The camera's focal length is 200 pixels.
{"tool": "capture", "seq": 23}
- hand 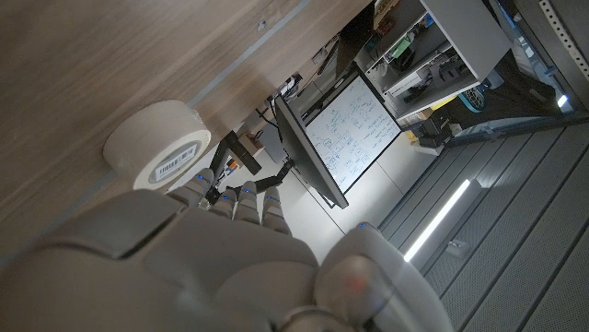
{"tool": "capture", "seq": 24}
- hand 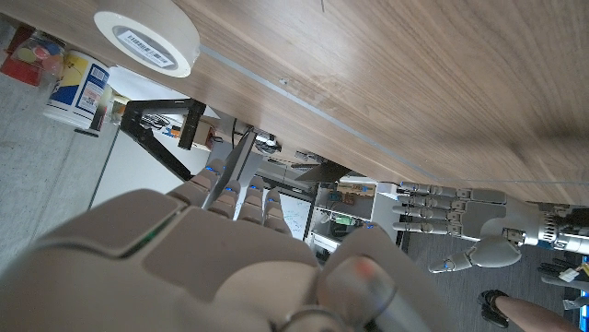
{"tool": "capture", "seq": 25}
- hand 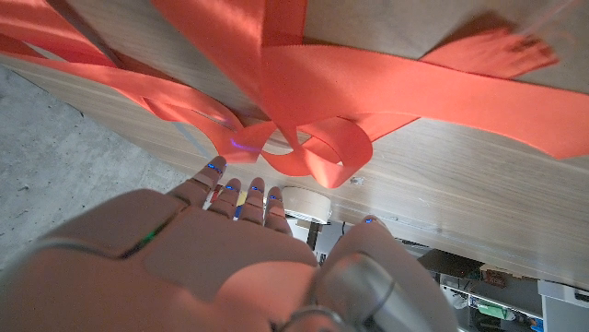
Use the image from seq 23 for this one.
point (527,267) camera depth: 115.9 cm.
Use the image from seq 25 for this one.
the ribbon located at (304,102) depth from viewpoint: 14.4 cm.
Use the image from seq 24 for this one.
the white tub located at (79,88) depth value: 64.7 cm.
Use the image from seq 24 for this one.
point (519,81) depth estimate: 23.8 cm.
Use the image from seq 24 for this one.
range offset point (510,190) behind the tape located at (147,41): 31.0 cm.
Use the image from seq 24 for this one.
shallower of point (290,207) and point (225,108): Point (225,108).
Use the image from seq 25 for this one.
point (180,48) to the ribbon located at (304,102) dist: 9.4 cm.
